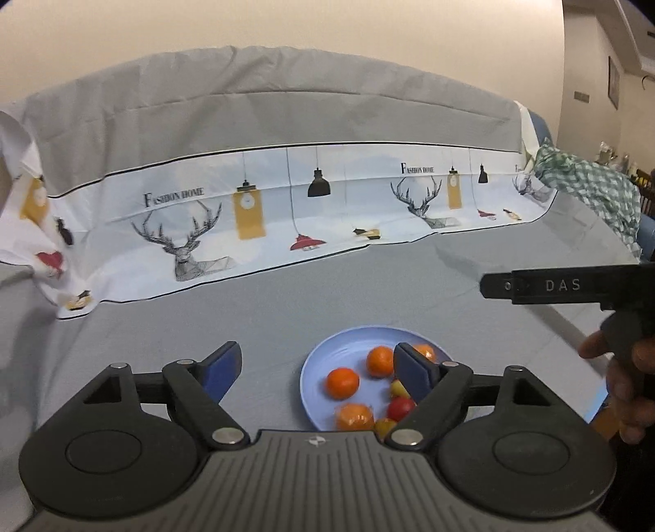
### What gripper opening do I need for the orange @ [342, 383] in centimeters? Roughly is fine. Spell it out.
Four centimetres

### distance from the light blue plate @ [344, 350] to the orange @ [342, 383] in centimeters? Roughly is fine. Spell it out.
Seven centimetres

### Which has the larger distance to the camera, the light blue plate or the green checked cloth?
The green checked cloth

